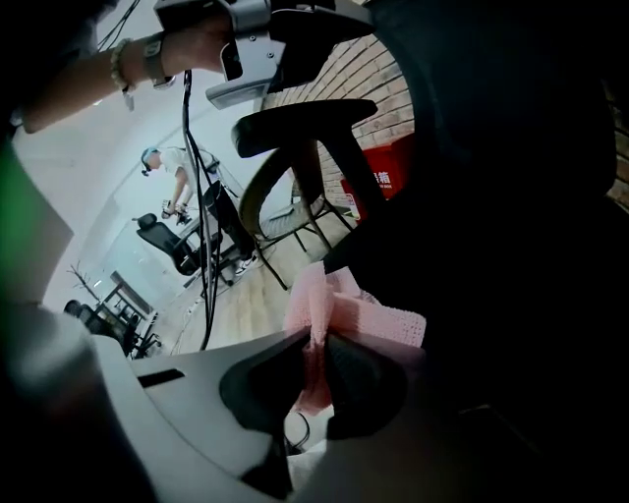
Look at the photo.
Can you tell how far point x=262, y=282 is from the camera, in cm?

107.9 centimeters.

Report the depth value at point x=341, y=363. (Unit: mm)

81 millimeters.

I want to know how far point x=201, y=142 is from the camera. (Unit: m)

1.772 meters.

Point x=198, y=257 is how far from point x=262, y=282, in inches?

33.2 inches.

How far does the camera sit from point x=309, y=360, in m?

0.095 meters.

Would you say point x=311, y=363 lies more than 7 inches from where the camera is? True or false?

False.

